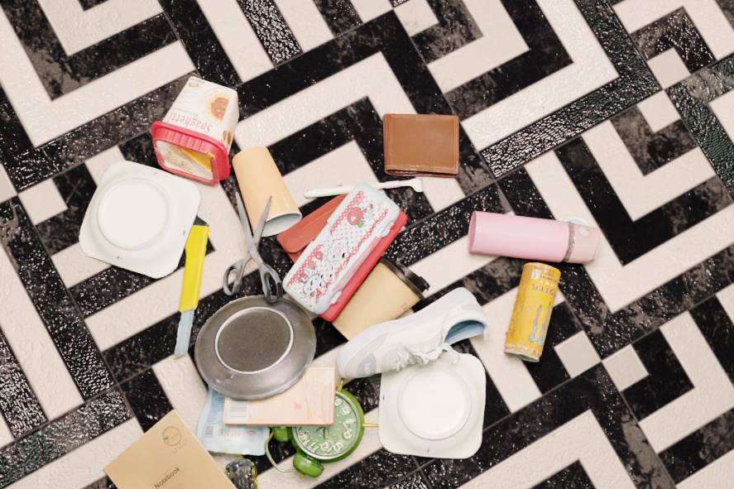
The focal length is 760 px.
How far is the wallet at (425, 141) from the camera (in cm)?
121.1
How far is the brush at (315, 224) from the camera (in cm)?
116.0
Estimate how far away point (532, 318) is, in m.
1.14
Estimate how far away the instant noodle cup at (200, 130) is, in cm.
115.1
